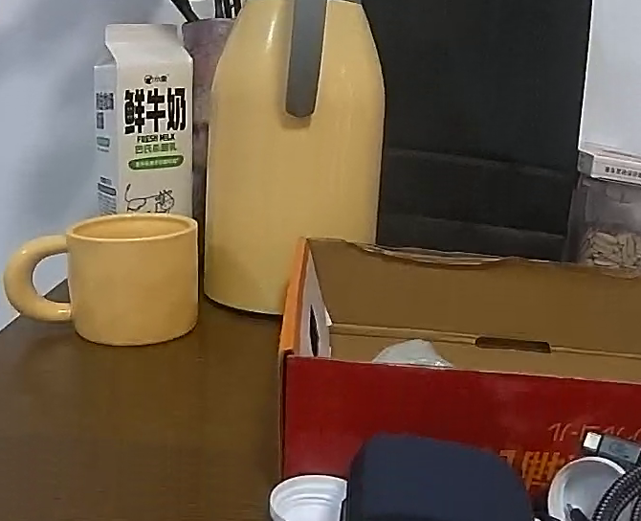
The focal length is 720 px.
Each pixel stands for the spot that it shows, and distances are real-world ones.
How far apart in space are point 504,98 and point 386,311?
26.4 centimetres

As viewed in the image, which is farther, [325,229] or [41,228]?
[41,228]

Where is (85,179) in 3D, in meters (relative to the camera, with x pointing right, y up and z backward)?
(-0.272, 0.103, -0.808)

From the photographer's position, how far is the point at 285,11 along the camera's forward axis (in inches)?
20.34

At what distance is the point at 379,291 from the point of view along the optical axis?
20.42 inches

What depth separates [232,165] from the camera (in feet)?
1.780

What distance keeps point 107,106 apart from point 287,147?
0.194m

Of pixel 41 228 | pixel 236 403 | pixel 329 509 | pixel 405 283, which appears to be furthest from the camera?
pixel 41 228

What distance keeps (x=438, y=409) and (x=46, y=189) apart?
2.160 feet

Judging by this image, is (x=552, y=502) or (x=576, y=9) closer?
(x=552, y=502)

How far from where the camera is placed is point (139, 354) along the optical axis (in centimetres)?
47.4

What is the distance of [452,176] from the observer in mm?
670

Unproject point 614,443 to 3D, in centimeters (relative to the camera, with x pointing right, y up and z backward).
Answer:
(13.0, -7.6, -28.9)

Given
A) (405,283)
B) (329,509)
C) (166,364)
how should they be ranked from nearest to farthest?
(329,509) → (166,364) → (405,283)

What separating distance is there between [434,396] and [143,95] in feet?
1.396

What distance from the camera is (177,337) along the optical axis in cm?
50.5

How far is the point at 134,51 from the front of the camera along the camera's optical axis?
1.993 feet

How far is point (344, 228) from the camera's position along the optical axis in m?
0.557

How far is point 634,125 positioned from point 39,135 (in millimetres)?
681

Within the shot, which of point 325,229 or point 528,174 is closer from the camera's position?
point 325,229

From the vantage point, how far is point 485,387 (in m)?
0.291

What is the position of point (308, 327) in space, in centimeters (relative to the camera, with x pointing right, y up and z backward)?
(-0.6, -3.5, -38.1)

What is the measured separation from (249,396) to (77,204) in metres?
0.492
